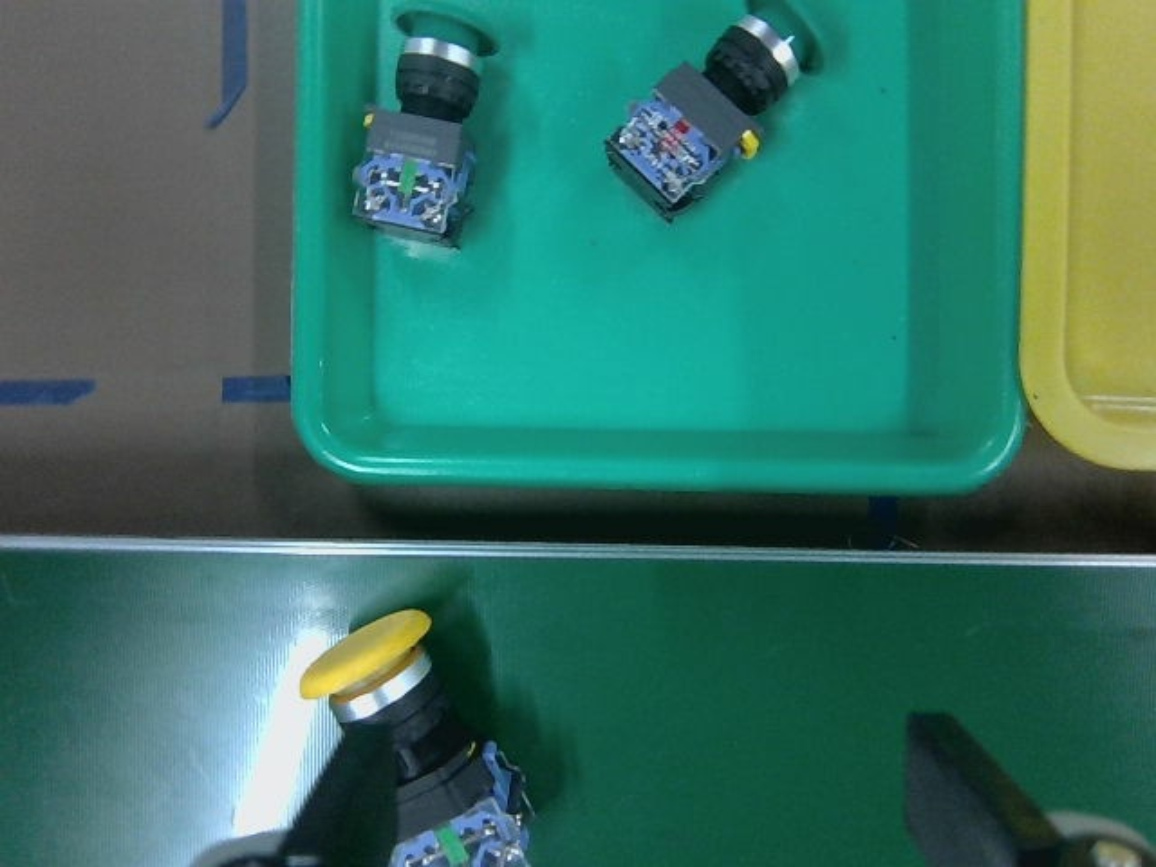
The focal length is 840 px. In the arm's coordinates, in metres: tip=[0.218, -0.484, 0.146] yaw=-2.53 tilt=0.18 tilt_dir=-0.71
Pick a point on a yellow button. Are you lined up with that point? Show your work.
Yellow button: pixel (380, 645)
Spot straight below the gripper: (637, 648)
Gap right in the image ~ -0.073 m
Gap up in the image ~ 0.004 m
Image right, in the arm's axes = (cos(yaw), sin(yaw)) = (cos(-2.53), sin(-2.53)) = (-0.819, -0.574)
Image up, in the arm's axes = (-sin(yaw), cos(yaw)) = (0.574, -0.819)
Move = gap right * image right + gap up * image up = -0.073 * (-0.819, -0.574) + 0.004 * (0.574, -0.819) = (0.062, 0.039) m
New position = tip + move = (0.218, -0.484) + (0.062, 0.039) = (0.280, -0.445) m
Distance to move = sqrt(0.062**2 + 0.039**2) = 0.073 m
Lined up (within 0.02 m)? 0.073 >= 0.02, so no
